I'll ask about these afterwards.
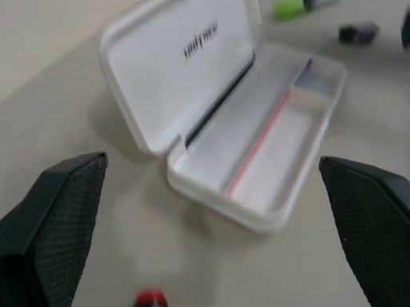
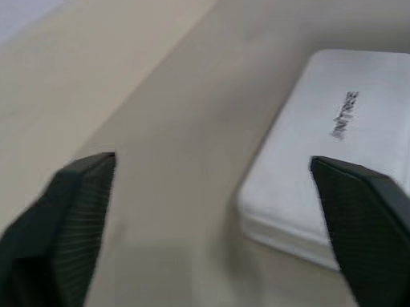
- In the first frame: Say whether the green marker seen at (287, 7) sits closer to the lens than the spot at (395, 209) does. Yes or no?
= no
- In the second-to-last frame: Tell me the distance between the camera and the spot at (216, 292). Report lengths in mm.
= 183
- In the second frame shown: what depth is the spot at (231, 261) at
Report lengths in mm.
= 185
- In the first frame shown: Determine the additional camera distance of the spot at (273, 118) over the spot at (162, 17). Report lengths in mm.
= 64
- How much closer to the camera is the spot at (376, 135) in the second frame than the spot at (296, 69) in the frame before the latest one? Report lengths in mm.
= 123
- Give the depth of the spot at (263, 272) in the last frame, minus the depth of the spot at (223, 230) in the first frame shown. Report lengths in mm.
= -32
